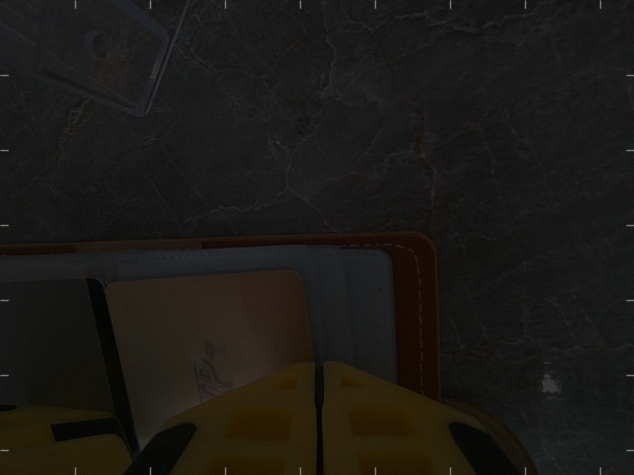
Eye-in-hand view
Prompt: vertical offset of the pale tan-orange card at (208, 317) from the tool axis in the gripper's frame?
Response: 0.011 metres up

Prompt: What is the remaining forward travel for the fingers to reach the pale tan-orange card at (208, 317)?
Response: 0.010 metres

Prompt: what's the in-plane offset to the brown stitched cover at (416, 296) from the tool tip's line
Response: 0.021 metres to the right, 0.022 metres up

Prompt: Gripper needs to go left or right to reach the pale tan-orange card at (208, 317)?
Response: left

